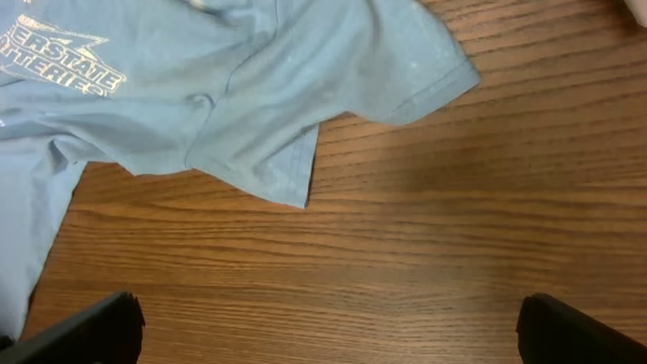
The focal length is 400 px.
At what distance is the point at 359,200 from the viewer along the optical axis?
0.28m

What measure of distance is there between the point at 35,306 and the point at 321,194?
0.33m

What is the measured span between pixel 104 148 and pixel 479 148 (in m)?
0.30

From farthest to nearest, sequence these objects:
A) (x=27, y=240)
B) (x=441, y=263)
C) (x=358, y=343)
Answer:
(x=27, y=240) → (x=358, y=343) → (x=441, y=263)

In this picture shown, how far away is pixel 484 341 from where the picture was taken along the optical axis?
27.7 centimetres

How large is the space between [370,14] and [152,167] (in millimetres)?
209

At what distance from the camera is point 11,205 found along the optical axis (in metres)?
0.39

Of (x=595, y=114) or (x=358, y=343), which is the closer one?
(x=595, y=114)

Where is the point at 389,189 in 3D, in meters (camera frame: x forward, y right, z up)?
(0.275, 0.045, -0.005)

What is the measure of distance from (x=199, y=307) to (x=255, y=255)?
75 mm

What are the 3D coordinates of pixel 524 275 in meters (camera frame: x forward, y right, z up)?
(0.260, 0.130, -0.060)

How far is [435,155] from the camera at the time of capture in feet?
0.86

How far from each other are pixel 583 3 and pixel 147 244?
0.36 m

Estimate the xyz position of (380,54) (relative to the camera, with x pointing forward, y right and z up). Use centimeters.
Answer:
(25.1, 3.6, 8.1)

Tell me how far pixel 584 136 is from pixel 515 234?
2.82 inches

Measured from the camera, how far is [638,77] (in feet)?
0.72

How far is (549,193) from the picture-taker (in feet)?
0.81

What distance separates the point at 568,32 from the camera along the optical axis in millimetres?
224

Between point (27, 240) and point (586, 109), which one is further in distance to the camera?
point (27, 240)

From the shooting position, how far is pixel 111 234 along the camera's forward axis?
14.05 inches

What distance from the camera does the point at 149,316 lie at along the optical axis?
0.36 meters

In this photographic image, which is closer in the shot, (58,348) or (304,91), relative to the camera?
(58,348)

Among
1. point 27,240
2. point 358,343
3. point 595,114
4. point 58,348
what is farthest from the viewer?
point 27,240
